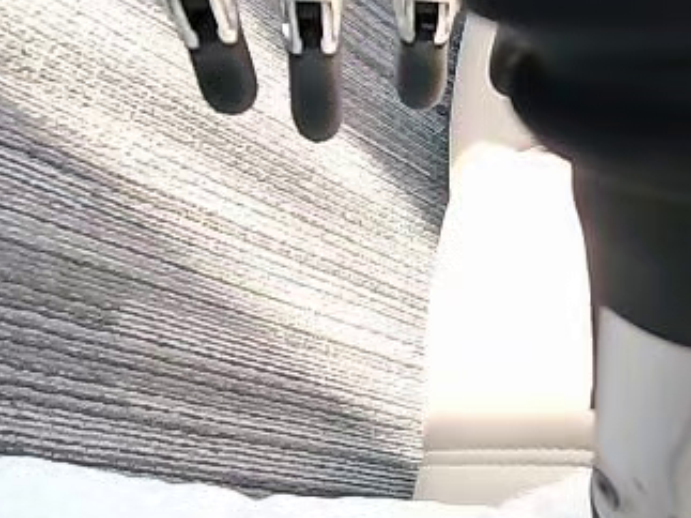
What's the distance to the point at 84,48 from the camera position in centimeters?
=> Approximately 34.3cm.
Give an estimate of the distance between the point at 369,58 and the point at 351,352. In centimeters, please.
=> Approximately 22.4cm.
Would the point at 369,58 be farther from the viewpoint than the point at 131,88? True or false?
=> True.
Depth ordering question: the point at 634,313 in front of the point at 351,352 relative to the camera? True or false?
=> True.
Work out how far the point at 73,217 is from the camera's viewpoint. In centimeters, please.
=> Approximately 32.1cm.
What depth would a depth sensor at the camera report for the point at 95,352 in centimeters?
=> Approximately 31.7cm.
